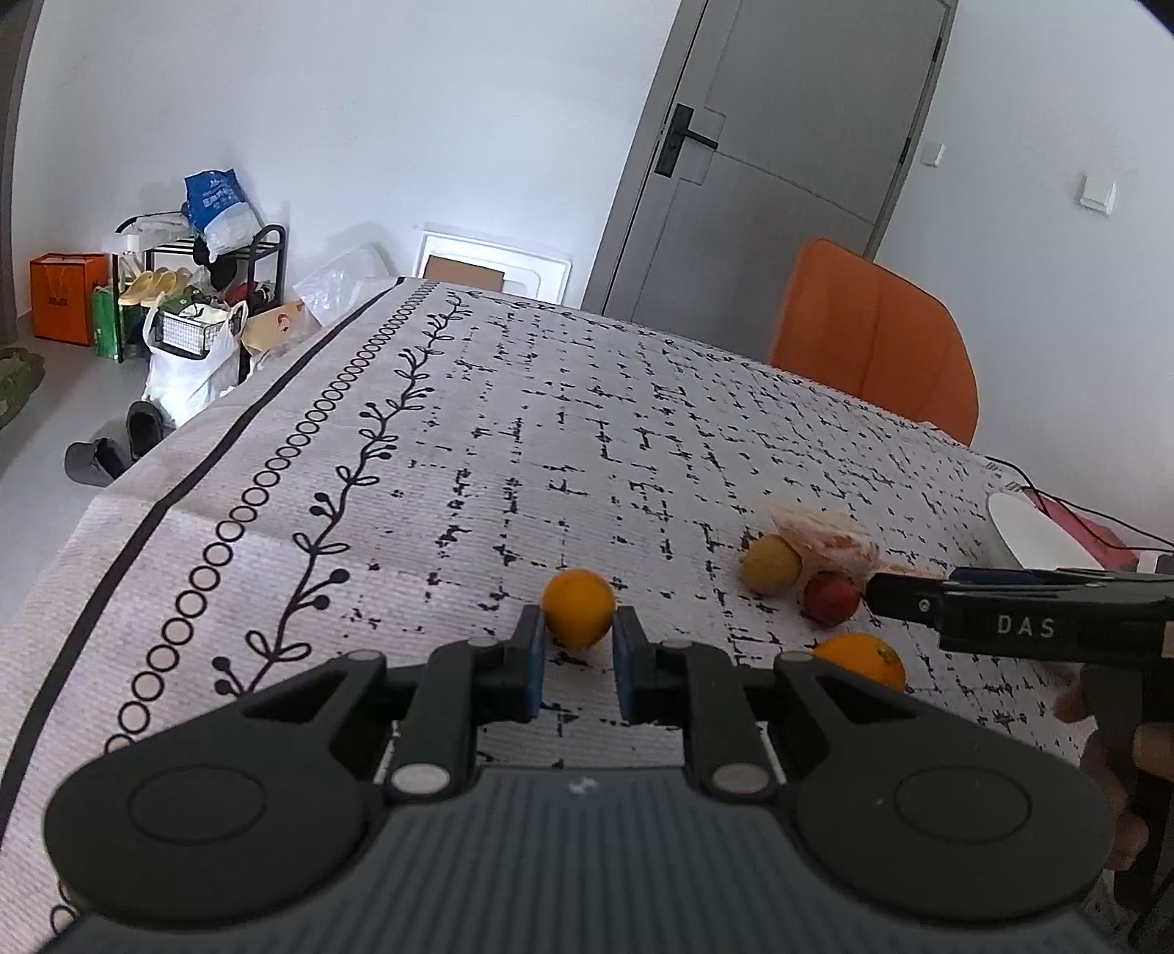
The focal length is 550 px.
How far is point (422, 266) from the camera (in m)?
1.439
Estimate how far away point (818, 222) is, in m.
1.414
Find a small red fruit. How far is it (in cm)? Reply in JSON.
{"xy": [829, 594], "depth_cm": 19.8}
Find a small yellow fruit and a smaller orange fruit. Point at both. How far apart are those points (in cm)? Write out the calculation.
Small yellow fruit: pixel (577, 601), depth ~ 14.3 cm
Smaller orange fruit: pixel (862, 654), depth ~ 15.5 cm
Gap across the image ~ 9.5 cm
Depth gap = 15.5 - 14.3 = 1.2 cm
Distance = sqrt(gap across the image**2 + depth gap**2) = sqrt(9.5**2 + 1.2**2) = 9.6 cm
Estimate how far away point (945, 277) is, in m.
1.144
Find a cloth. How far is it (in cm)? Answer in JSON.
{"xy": [393, 488], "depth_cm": 19.7}
